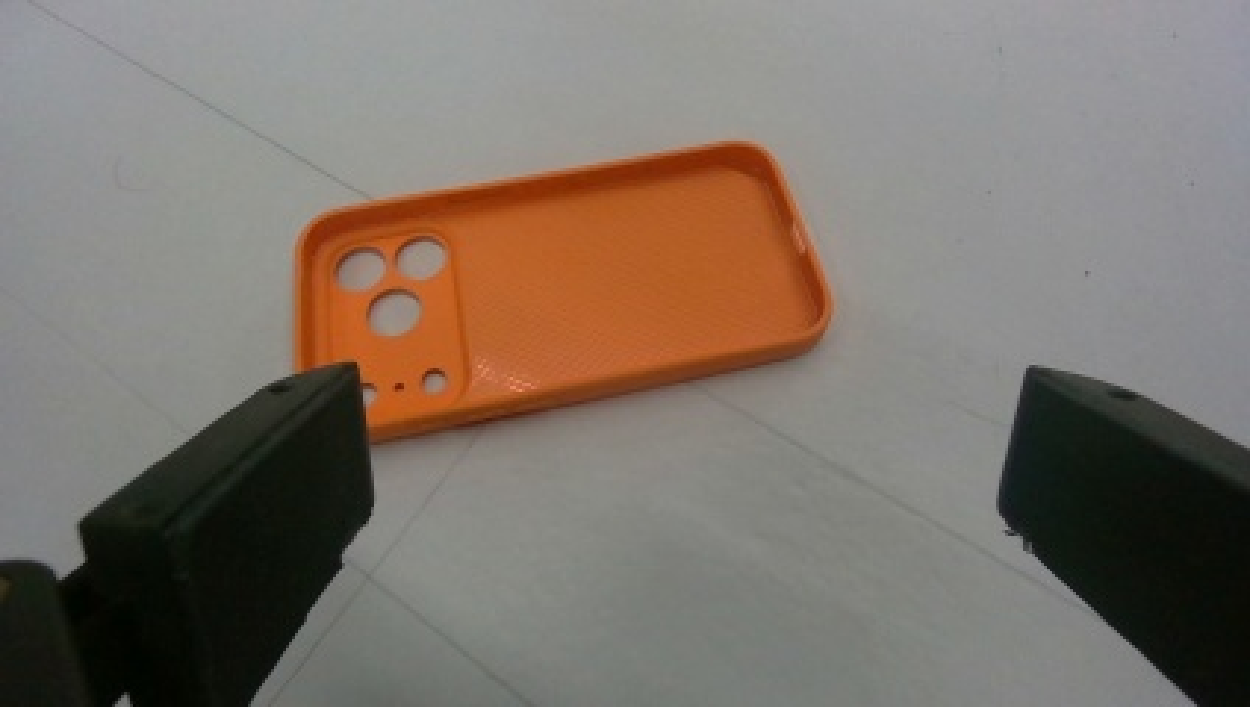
* **sensor-to-orange case distance:** 20 cm
* **approx. length of the orange case:** 16 cm
